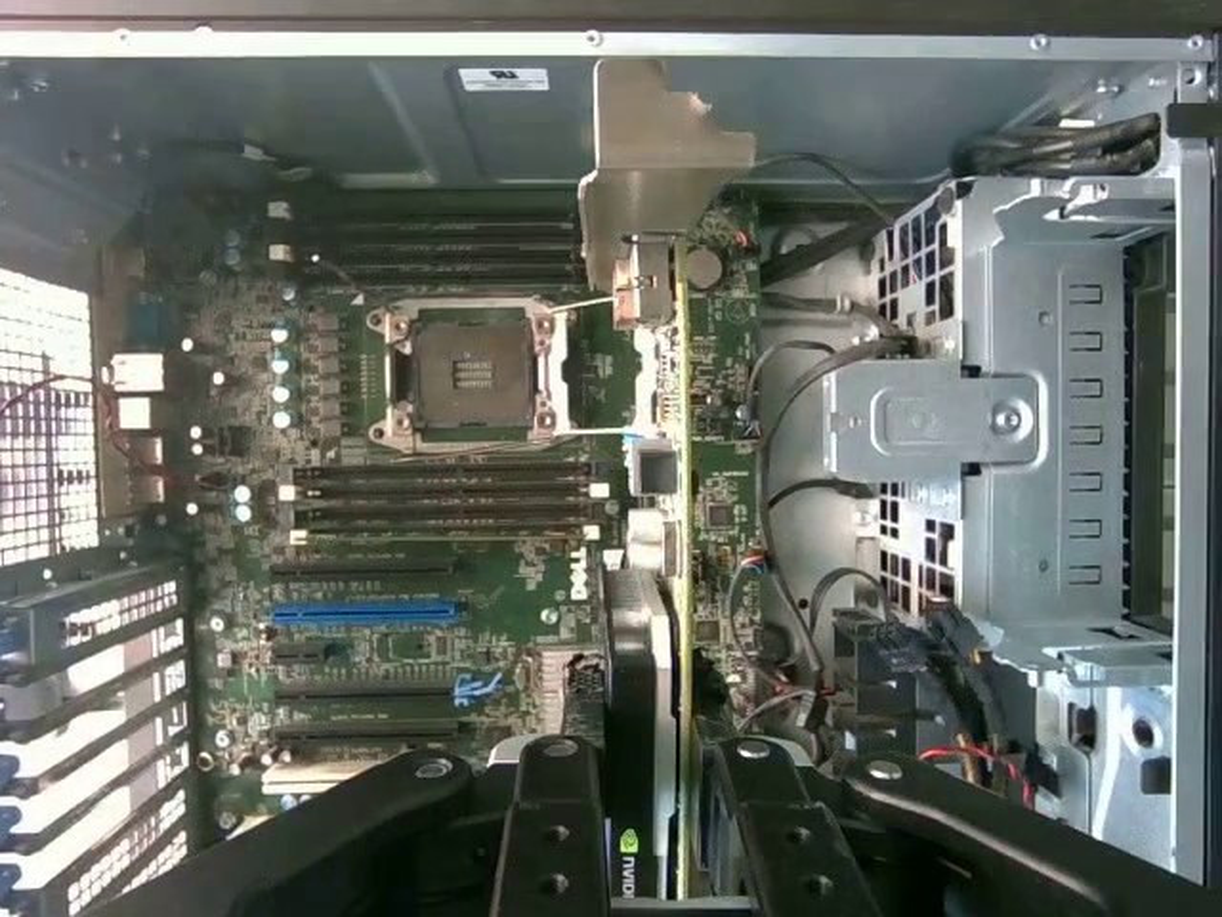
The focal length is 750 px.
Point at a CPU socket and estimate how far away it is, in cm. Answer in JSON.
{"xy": [472, 363], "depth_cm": 37.0}
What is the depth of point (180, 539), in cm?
36.9
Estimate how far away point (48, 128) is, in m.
0.264
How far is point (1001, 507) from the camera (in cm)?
30.2
